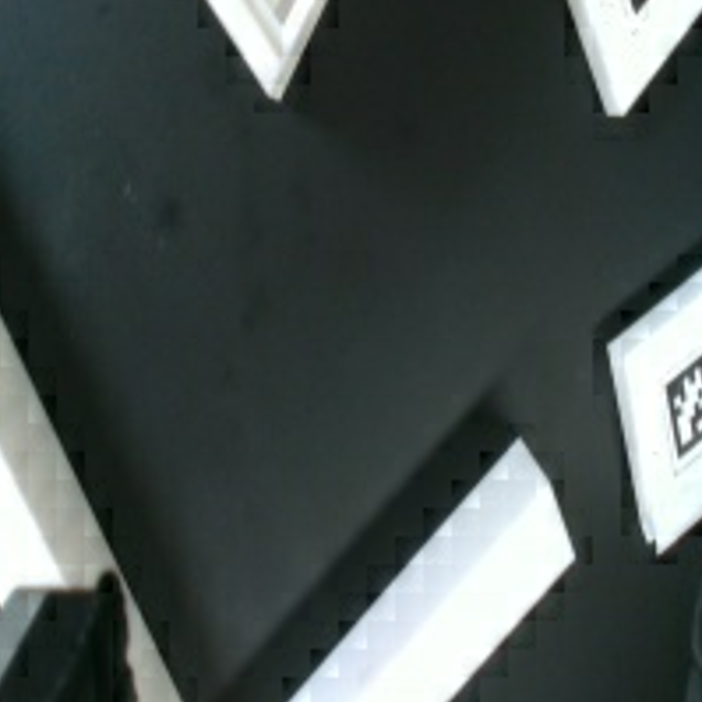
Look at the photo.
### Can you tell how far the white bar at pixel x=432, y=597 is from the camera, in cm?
~21.1 cm

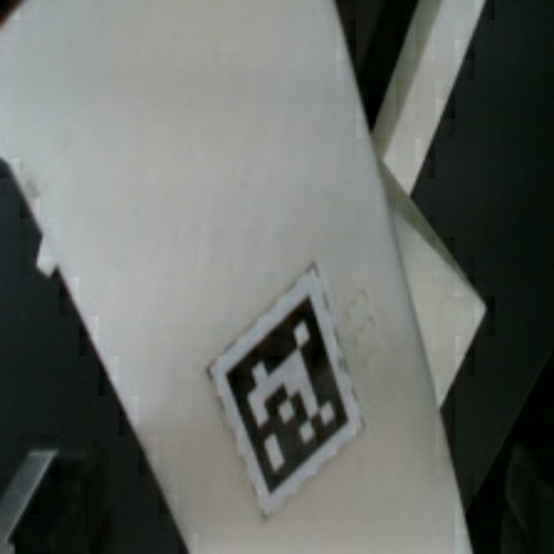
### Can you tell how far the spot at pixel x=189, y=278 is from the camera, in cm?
~7.3 cm

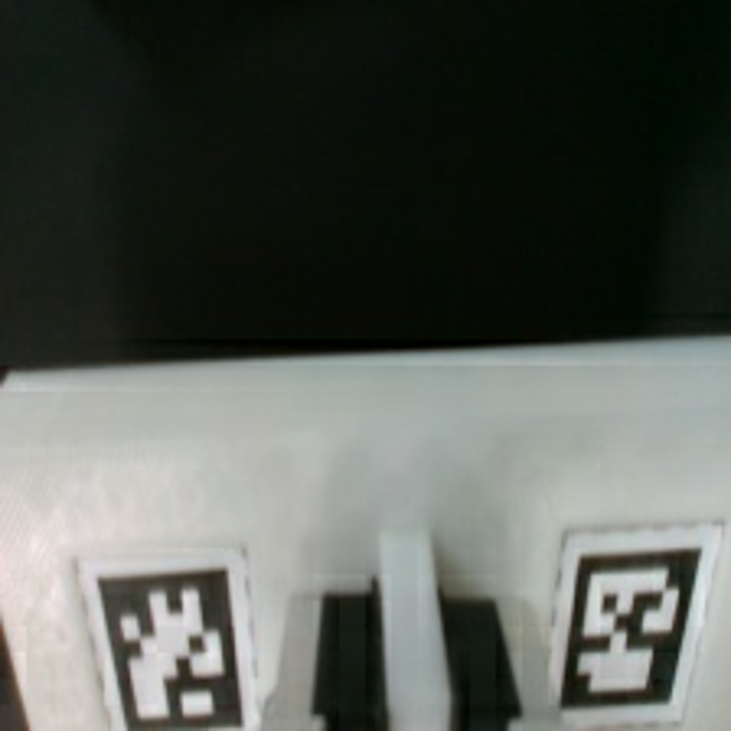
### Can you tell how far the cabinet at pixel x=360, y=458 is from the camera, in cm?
~10.3 cm

